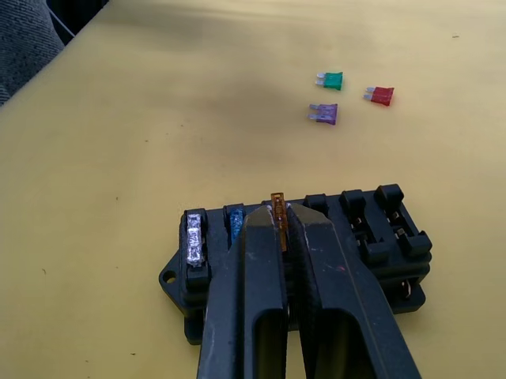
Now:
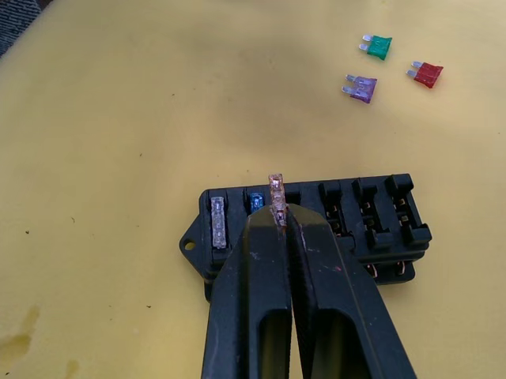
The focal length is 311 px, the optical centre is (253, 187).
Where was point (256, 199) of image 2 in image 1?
[236, 215]
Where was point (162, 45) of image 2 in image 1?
[131, 103]
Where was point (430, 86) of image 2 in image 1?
[387, 104]
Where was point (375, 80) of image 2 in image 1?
[336, 105]
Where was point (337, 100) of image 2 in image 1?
[304, 127]
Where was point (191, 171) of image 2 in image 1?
[168, 208]
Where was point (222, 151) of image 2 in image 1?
[198, 185]
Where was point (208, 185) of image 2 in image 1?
hidden
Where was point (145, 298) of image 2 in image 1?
[125, 345]
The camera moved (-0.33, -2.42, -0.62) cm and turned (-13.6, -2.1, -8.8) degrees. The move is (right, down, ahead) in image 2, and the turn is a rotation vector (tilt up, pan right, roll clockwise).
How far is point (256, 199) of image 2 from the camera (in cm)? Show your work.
Match in image 1: (236, 215)
Lens distortion: small
With the camera's turn undone = (236, 215) rotated by (13.6, 2.1, 8.8) degrees = (249, 139)
Shift in y = 139 - 199 = -60 px
Pixels from centre = 139 - 187 = -48 px
Depth = (focal length * move down - pixels from centre * move ahead) / shift = (311 * (-2.42) - (-48) * (-0.62)) / (-60) = (-752.62 - 29.76) / (-60) = -782.38 / (-60) = 13.0 cm
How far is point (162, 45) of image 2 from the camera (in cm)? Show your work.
Match in image 1: (131, 103)
Lens distortion: small
With the camera's turn undone = (131, 103) rotated by (13.6, 2.1, 8.8) degrees = (153, -1)
Shift in y = -1 - 45 = -46 px
Pixels from centre = -1 - 187 = -188 px
Depth = (focal length * move down - pixels from centre * move ahead) / shift = (311 * (-2.42) - (-188) * (-0.62)) / (-46) = (-752.62 - 116.56) / (-46) = -869.18 / (-46) = 18.9 cm
